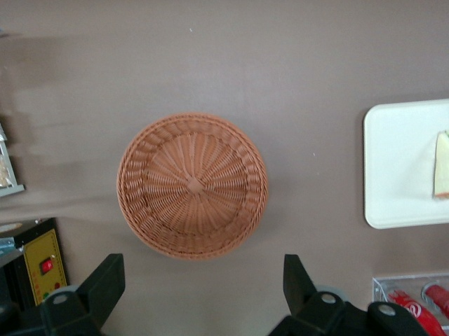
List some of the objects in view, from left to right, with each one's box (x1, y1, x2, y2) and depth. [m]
- black yellow box: [0, 218, 68, 310]; 0.505 m
- gray metal frame: [0, 124, 25, 197]; 0.559 m
- round wicker basket: [117, 113, 267, 260]; 0.568 m
- white cutting board: [364, 99, 449, 229]; 0.572 m
- clear plastic container: [373, 273, 449, 335]; 0.623 m
- red soda can: [388, 289, 446, 336]; 0.498 m

